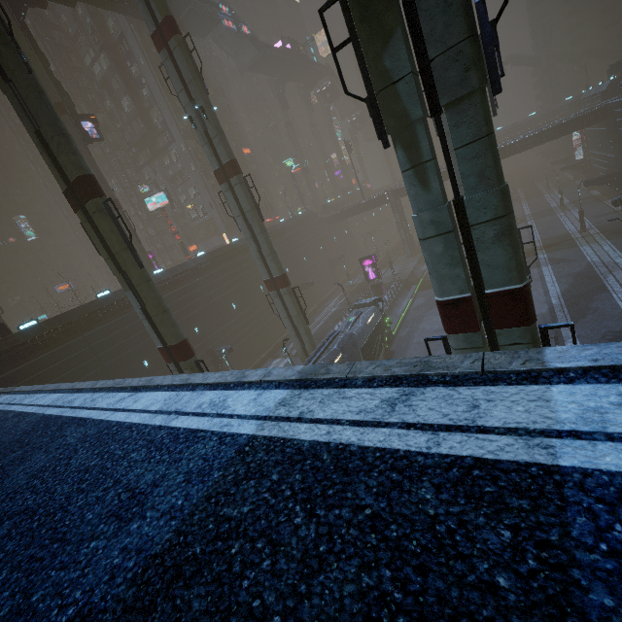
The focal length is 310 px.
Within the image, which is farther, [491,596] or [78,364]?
[78,364]

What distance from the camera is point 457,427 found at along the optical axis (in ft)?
6.87

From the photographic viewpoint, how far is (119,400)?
17.9 ft

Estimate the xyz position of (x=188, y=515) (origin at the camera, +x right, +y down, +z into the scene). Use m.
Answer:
(-0.92, 1.53, 2.32)

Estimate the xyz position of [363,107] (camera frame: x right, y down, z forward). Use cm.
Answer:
(1352, -5197, 7938)

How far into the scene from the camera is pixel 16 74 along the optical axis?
1316cm

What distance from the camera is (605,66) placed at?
72312 mm

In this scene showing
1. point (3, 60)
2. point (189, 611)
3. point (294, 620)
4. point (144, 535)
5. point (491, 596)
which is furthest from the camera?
point (3, 60)

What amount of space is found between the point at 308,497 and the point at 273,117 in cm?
7823

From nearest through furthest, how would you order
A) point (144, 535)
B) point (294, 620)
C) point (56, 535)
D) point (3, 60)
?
1. point (294, 620)
2. point (144, 535)
3. point (56, 535)
4. point (3, 60)

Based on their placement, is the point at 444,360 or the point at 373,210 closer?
the point at 444,360

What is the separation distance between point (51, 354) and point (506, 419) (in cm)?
2900

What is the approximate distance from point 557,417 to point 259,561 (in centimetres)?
195

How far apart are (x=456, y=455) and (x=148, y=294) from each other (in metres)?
17.0

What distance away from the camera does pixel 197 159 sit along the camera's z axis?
4878cm

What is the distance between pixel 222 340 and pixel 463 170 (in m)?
31.7

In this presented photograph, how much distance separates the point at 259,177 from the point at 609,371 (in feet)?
213

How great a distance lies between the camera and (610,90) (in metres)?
37.8

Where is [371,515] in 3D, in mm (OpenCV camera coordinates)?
(345, 1161, 1766)

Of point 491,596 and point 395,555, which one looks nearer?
point 491,596

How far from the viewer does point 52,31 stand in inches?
1955

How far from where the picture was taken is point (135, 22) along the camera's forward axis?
43812 millimetres

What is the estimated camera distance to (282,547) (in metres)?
1.80
